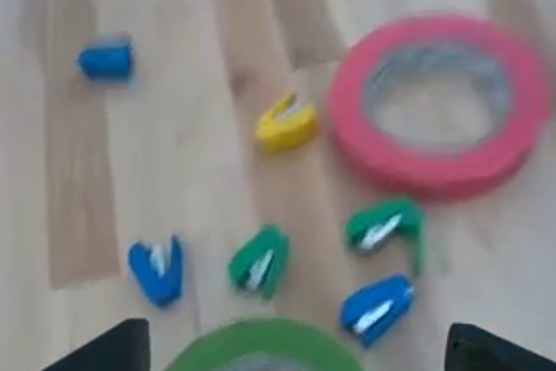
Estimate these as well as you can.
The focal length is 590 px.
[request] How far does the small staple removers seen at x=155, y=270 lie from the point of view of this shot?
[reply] 33.4cm.
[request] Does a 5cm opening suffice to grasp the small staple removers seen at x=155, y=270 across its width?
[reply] Yes.
